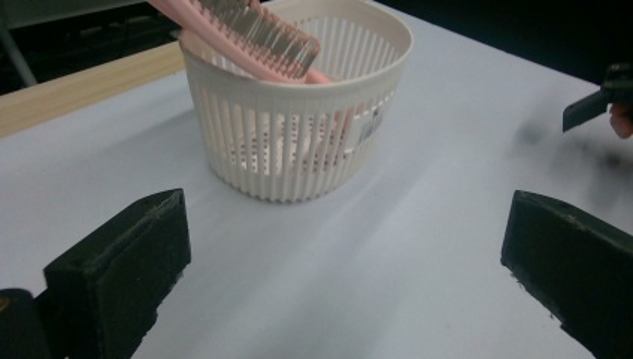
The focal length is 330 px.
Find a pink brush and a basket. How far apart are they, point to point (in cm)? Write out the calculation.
Pink brush: at (269, 48), depth ≈ 17.1 cm
Basket: at (288, 133), depth ≈ 18.7 cm
Gap across the image ≈ 4.4 cm
Depth gap = 18.7 − 17.1 = 1.6 cm
Distance = √(gap across the image² + depth gap²) = √(4.4² + 1.6²) = 4.7 cm
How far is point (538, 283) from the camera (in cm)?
7.8
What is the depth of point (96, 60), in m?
1.489
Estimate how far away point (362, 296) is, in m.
0.200
